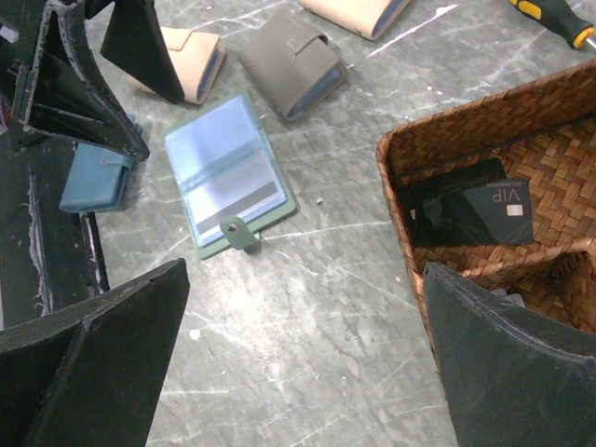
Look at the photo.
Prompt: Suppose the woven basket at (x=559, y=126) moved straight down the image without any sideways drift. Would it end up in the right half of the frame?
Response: yes

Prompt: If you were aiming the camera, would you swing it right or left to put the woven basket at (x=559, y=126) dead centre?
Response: right

